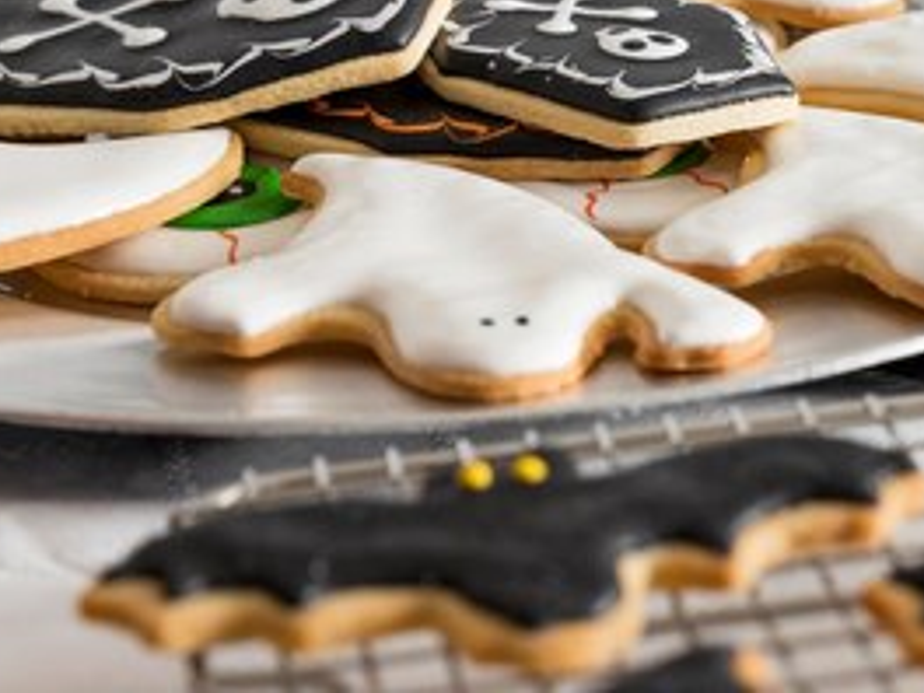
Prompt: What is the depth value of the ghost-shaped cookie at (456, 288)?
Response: 72.2 cm

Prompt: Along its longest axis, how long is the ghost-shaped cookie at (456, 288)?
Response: 9.4 cm

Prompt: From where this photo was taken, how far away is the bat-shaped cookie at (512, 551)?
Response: 63.4 cm

